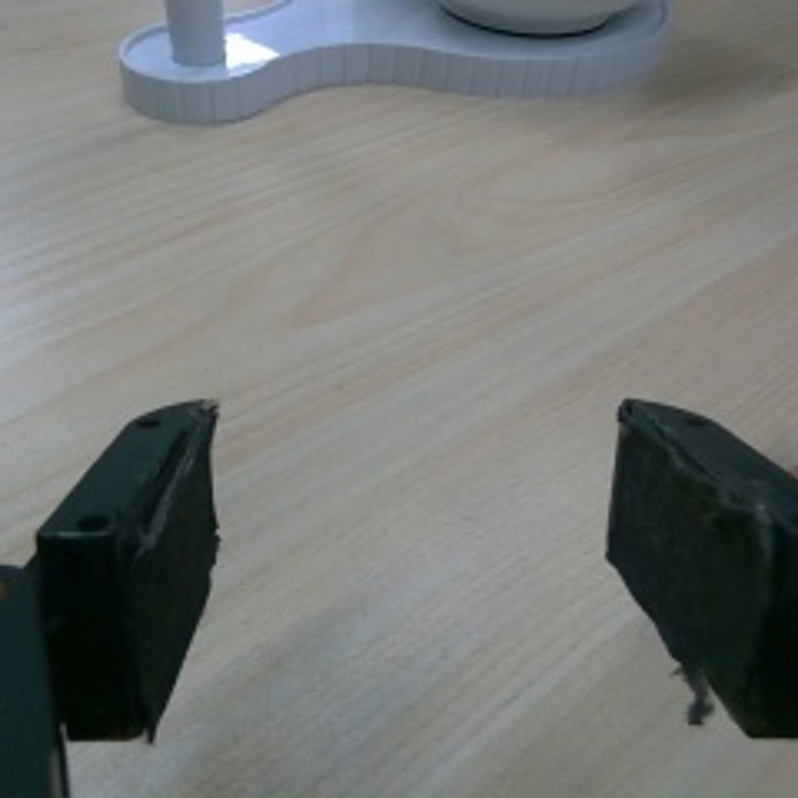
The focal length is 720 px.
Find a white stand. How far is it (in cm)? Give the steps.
Location: (304, 44)
Edges: (121, 61), (656, 61)
Span in the image = 656 - 121 = 535 px
Actual span ≈ 21.7 cm
Depth = focal length * actual span / span in the image = 720 * 21.7 / 535 = 29.2 cm
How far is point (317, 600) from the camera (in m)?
0.135
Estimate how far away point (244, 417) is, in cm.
16.4
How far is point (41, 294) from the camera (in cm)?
19.0
